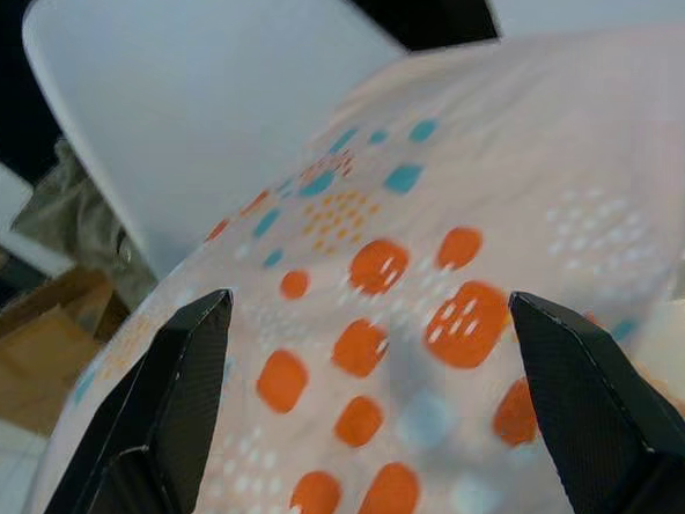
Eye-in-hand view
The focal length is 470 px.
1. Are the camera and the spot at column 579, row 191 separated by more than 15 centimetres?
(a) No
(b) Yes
b
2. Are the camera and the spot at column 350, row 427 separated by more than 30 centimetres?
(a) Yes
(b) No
b
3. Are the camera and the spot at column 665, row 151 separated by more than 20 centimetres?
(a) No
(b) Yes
b
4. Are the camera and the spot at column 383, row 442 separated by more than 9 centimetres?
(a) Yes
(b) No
a
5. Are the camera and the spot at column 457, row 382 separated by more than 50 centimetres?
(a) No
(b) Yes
a
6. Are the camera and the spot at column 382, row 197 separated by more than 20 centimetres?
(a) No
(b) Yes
b
